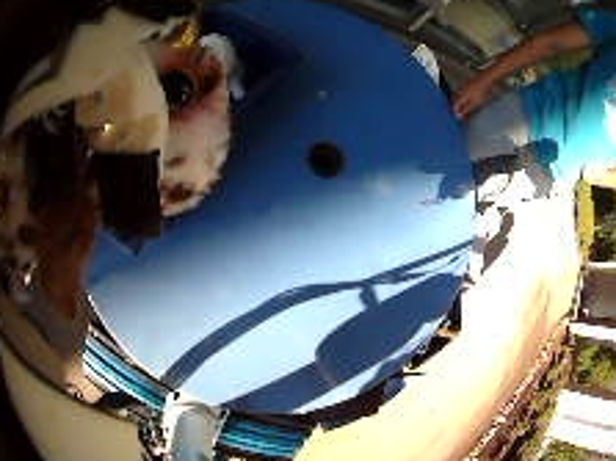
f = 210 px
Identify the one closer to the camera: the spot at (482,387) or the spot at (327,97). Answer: spot at (327,97)
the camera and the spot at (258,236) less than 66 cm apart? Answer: yes
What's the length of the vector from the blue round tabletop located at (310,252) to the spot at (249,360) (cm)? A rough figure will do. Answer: 23
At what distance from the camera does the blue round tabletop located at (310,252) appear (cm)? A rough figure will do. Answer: 39
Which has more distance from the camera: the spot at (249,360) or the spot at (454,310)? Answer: spot at (454,310)
